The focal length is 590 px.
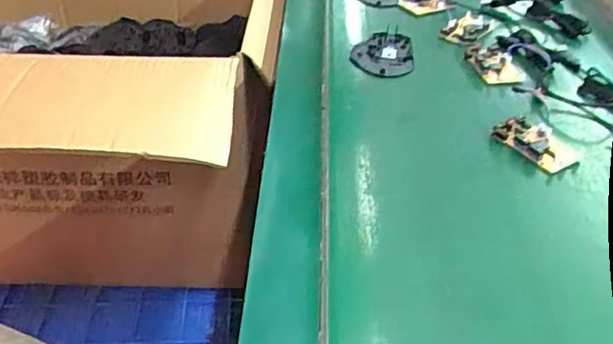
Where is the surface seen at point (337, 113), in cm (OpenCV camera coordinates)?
(3.2, -6.1, 61.6)

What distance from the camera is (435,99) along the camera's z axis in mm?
646

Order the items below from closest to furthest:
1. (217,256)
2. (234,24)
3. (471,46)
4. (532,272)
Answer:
(532,272)
(471,46)
(217,256)
(234,24)

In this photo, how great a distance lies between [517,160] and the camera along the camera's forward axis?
56.4 cm

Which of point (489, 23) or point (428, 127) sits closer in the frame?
point (428, 127)

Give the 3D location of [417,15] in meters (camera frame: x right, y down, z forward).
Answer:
(0.156, -0.222, 0.829)

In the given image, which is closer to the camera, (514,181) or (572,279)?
(572,279)

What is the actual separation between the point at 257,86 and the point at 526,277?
38.9cm

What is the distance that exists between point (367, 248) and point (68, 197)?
0.497 meters

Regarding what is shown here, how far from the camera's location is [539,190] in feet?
1.742

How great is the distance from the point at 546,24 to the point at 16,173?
0.751m

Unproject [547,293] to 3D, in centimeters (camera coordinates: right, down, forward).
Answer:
(17.3, 8.7, 42.1)

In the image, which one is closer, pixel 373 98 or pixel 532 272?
pixel 532 272

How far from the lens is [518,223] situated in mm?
488

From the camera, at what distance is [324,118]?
0.595 m

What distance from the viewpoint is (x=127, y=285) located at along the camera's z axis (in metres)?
0.919

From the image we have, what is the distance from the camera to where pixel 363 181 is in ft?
1.703

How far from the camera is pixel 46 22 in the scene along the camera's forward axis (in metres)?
1.034

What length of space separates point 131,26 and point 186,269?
17.58 inches

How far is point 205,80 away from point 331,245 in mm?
300

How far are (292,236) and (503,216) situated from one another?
0.588ft

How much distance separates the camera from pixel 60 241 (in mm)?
851

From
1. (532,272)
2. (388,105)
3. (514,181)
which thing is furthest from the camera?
(388,105)
